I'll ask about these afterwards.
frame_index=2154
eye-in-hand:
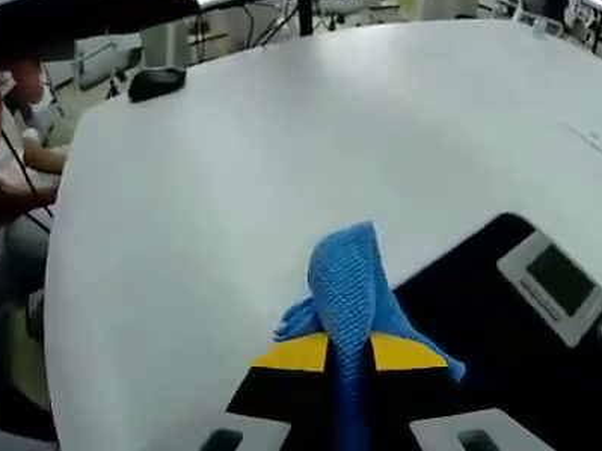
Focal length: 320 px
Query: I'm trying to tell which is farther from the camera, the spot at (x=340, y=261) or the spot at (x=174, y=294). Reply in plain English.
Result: The spot at (x=174, y=294) lies farther out.
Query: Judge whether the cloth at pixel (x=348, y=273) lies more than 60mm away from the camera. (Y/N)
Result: Y
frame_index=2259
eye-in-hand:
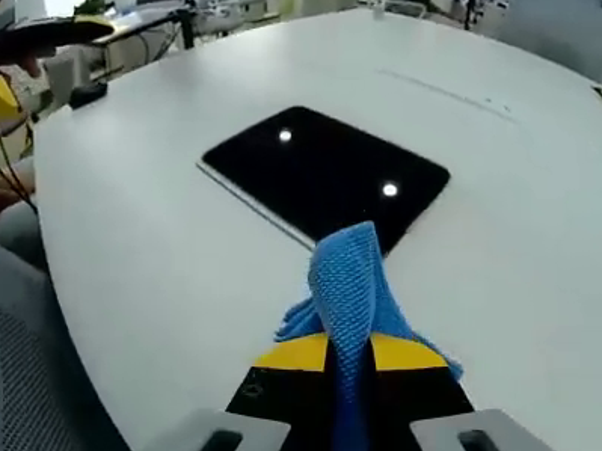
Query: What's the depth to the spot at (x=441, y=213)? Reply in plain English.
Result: Roughly 269mm.
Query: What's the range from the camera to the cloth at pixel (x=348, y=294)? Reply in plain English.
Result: 119mm or so.
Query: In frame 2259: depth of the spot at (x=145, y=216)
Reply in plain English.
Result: Maybe 289mm.
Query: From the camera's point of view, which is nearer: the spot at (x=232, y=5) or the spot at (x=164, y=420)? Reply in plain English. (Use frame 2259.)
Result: That's the spot at (x=164, y=420).
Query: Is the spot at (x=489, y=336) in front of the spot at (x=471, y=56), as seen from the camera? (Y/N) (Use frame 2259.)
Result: Y
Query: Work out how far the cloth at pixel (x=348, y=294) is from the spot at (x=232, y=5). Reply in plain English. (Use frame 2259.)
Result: They're about 4259mm apart.
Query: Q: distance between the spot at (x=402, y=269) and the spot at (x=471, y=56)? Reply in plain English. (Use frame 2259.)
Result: They're about 658mm apart.
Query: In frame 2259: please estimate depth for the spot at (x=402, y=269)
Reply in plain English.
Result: 234mm, roughly.
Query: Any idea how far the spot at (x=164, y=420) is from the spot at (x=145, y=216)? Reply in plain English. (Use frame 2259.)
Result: roughly 193mm
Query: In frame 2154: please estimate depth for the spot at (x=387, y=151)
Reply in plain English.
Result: I'd estimate 272mm.
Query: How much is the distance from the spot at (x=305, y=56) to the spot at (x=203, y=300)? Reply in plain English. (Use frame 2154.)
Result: Looks like 416mm.
